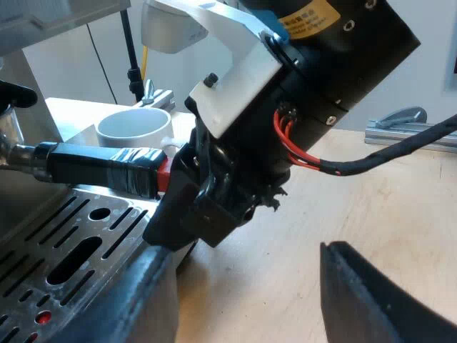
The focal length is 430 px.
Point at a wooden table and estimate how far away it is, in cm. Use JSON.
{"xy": [371, 206], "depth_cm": 47.2}
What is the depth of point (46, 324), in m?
0.289
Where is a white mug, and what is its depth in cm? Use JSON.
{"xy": [136, 128], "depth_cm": 50.7}
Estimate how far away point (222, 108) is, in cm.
22.6
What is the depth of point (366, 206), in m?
0.474
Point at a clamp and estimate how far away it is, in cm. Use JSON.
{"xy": [407, 128], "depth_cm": 57.3}
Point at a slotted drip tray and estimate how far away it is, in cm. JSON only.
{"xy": [65, 251], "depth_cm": 35.2}
